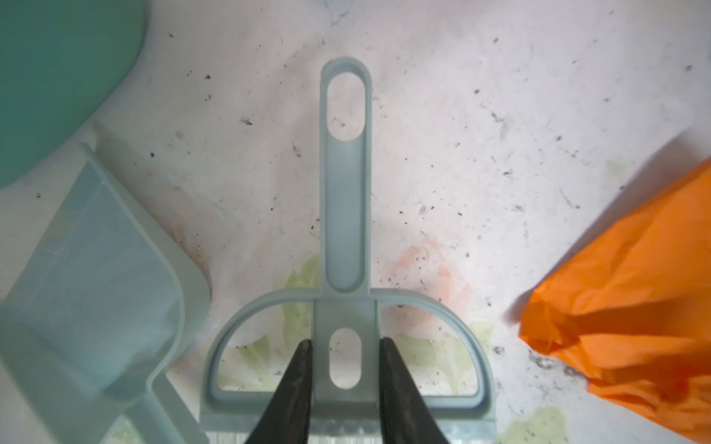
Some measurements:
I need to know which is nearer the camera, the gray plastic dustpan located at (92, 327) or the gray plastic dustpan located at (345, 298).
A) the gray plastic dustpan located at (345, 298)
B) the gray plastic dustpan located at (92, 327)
A
